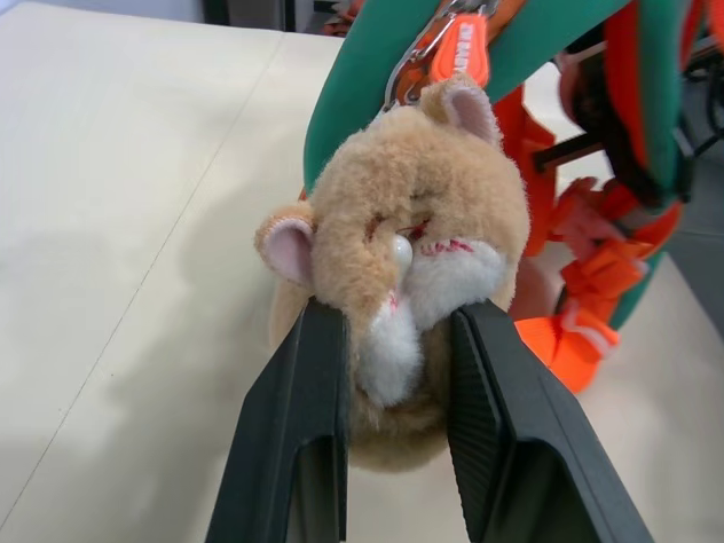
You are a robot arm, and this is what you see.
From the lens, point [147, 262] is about 33.7 cm away.
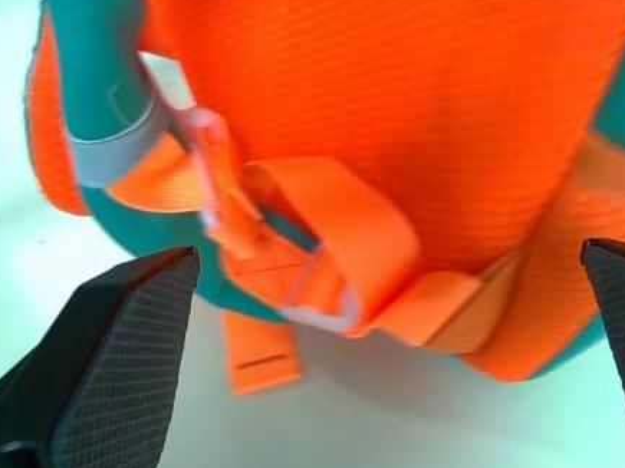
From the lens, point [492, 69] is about 10.0 cm away.
